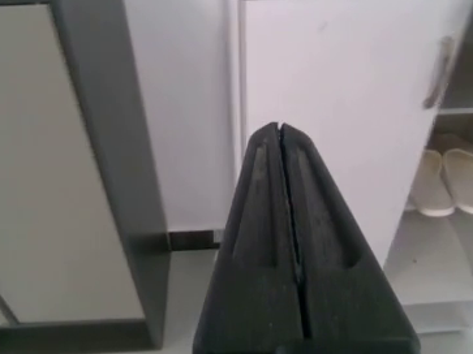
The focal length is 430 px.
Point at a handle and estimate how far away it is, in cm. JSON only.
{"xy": [444, 68], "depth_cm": 45.4}
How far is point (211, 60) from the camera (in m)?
0.718
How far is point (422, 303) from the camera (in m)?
0.789
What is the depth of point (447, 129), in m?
0.828
